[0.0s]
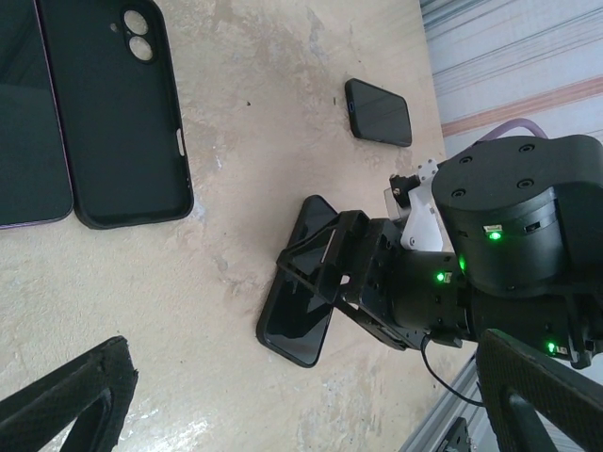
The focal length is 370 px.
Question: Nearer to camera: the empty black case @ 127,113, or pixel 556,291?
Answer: Pixel 556,291

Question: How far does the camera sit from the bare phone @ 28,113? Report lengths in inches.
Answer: 7.3 inches

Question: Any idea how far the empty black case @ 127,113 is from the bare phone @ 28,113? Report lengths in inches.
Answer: 2.2 inches

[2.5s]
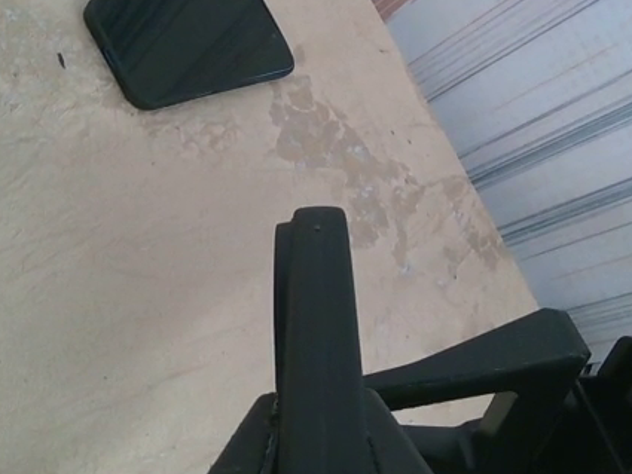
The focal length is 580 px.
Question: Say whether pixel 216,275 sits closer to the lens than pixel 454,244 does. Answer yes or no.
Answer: Yes

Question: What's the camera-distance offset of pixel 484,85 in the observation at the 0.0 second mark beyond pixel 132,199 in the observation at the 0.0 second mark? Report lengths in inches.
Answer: 18.8 inches

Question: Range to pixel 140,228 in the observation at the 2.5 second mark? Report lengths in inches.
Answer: 12.3 inches

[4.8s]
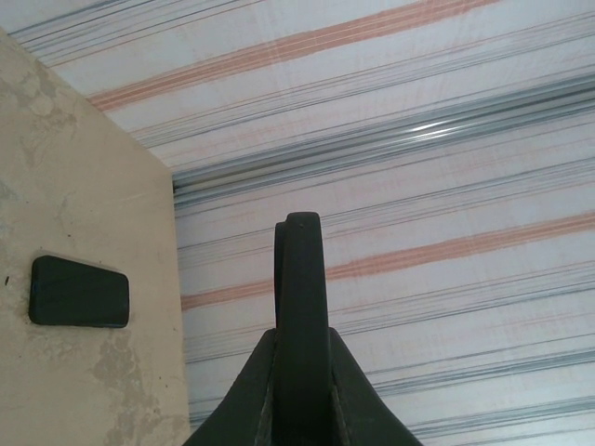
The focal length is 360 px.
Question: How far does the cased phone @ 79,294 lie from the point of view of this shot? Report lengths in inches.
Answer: 16.7 inches

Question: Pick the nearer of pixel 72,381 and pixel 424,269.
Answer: Pixel 72,381

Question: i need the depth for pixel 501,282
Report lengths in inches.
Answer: 26.4 inches

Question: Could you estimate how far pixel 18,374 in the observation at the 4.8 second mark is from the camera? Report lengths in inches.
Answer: 13.3 inches

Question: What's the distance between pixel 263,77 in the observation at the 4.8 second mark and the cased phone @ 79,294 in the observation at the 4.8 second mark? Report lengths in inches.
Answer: 15.6 inches

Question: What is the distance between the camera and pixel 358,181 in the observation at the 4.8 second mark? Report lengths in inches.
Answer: 30.3 inches

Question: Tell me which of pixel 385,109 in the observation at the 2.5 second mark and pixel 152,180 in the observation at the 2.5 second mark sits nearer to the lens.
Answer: Pixel 152,180 in the observation at the 2.5 second mark

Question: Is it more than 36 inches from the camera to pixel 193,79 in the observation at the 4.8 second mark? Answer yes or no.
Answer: No

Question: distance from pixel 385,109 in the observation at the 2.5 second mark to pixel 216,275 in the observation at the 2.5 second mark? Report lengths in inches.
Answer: 10.4 inches

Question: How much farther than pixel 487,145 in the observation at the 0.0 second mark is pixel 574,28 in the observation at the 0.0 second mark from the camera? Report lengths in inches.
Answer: 16.5 inches

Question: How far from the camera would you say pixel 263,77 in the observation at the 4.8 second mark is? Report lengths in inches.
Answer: 22.1 inches

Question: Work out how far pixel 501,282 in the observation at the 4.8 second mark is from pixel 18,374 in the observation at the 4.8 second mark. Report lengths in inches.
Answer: 28.7 inches

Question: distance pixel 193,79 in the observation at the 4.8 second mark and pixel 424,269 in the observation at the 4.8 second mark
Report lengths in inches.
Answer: 20.9 inches

